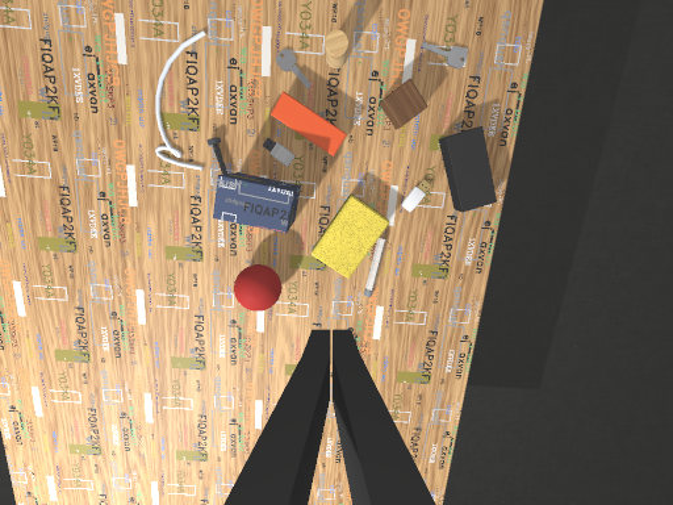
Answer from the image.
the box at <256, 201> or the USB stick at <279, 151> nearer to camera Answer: the box
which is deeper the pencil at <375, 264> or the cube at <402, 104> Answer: the pencil
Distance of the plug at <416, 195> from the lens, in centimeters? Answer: about 41 cm
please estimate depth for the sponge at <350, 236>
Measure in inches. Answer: about 16 in
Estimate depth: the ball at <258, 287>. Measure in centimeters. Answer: about 39 cm
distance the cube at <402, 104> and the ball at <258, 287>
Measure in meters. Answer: about 0.25 m
